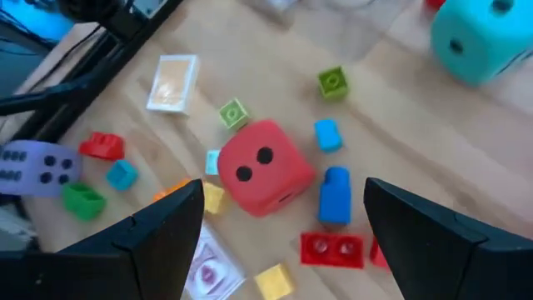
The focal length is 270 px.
[request] Suppose a cable pulls the red die @ [265, 171] and the green block @ [84, 202] toward the lens at the same speed. Does the red die @ [265, 171] arrive first?
[reply] yes
[request] Suppose a toy car drives from the green block @ [84, 202] straight to the photo's left side. Does it have to cross the middle of the photo?
[reply] no
[request] A tool is carried from the small red plastic block @ [328, 249] straight over to the teal die @ [481, 28]. Does it head left or right in the picture?
[reply] right
[request] Which horizontal direction in the camera image points from the small red plastic block @ [328, 249] toward the green block @ [84, 202]: right or left?
[reply] left
[request] Would a rightward sideways sweep of the gripper, in the camera's view, be the direction that could clip the teal die @ [481, 28]?
[reply] yes
[request] Were the two exactly the same model, which would appear bigger in this gripper's view, the red die @ [265, 171] or the green block @ [84, 202]?
[reply] the red die
